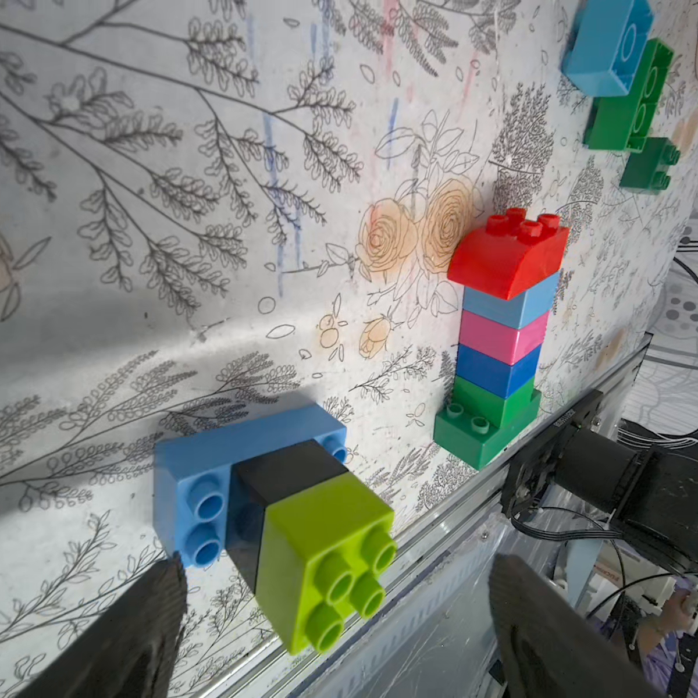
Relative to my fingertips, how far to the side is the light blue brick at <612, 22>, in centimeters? Right: 12.5 cm.
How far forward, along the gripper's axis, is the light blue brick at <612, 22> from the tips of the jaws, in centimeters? Approx. 15.4 cm.
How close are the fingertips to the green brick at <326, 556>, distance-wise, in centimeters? Approx. 0.4 cm.
